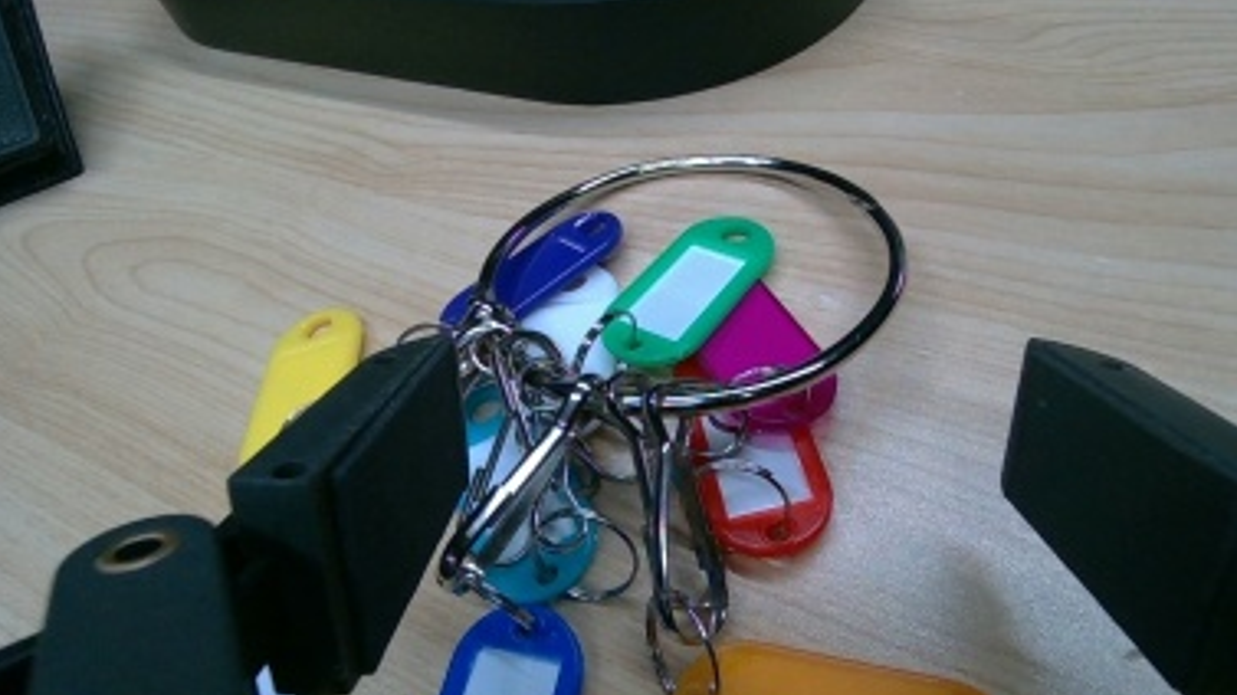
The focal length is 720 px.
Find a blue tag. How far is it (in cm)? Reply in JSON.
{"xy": [513, 680], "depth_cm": 10.8}
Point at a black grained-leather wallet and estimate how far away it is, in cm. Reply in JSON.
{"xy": [31, 162], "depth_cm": 21.9}
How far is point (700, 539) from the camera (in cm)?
11.4
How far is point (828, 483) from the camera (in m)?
0.120
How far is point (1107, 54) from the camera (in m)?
0.183
